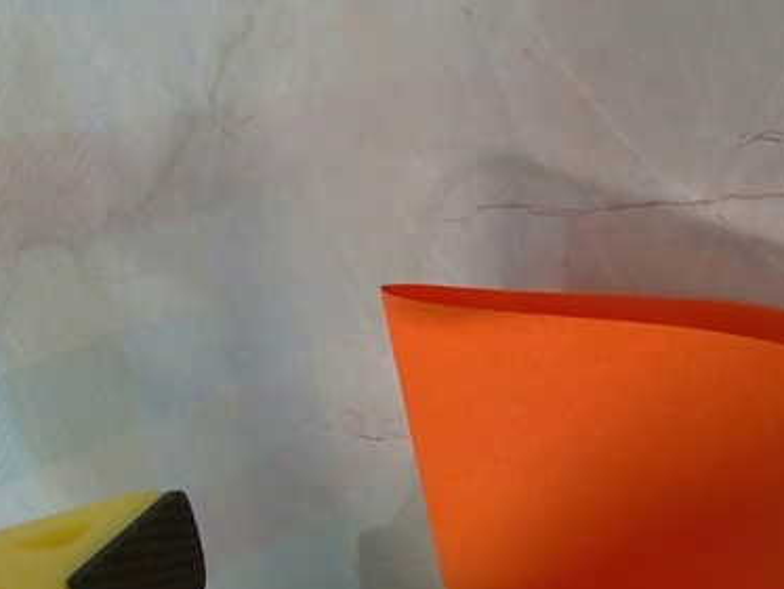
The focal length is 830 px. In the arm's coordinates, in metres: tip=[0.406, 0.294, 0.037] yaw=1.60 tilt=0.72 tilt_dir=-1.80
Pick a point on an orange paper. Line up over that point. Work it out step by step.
Orange paper: pixel (684, 495)
Spot straight below the gripper: (530, 531)
Error right in the image ~ 0.016 m
Error up in the image ~ 0.010 m
Image right, in the arm's axes = (cos(yaw), sin(yaw)) = (cos(1.60), sin(1.60)) = (-0.029, 1.000)
Image up, in the arm's axes = (-sin(yaw), cos(yaw)) = (-1.000, -0.029)
Move = error right * image right + error up * image up = 0.016 * (-0.029, 1.000) + 0.010 * (-1.000, -0.029) = (-0.010, 0.016) m
Goal = tip + move = (0.406, 0.294) + (-0.010, 0.016) = (0.396, 0.310) m
Distance to move = sqrt((-0.010)**2 + 0.016**2) = 0.019 m
Lined up already (within 0.02 m)? 0.019 < 0.02, so yes
